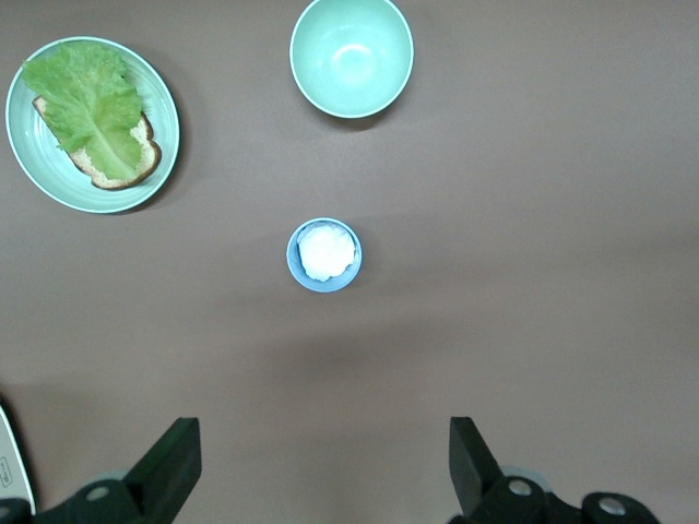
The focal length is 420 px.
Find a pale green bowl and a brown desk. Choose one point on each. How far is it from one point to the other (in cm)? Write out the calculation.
Pale green bowl: at (352, 57), depth ≈ 49.6 cm
Brown desk: at (545, 273), depth ≈ 55.4 cm
Difference across the image ≈ 36.0 cm
Depth difference = 55.4 - 49.6 = 5.8 cm
Distance = √(difference across the image² + depth difference²) = √(36.0² + 5.8²) = 36.5 cm
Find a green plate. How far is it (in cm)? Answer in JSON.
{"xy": [38, 151], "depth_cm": 50.9}
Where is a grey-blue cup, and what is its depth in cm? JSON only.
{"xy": [324, 254], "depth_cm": 51.9}
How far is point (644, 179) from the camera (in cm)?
53.4
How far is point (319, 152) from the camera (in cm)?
52.4
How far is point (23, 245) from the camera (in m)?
0.54
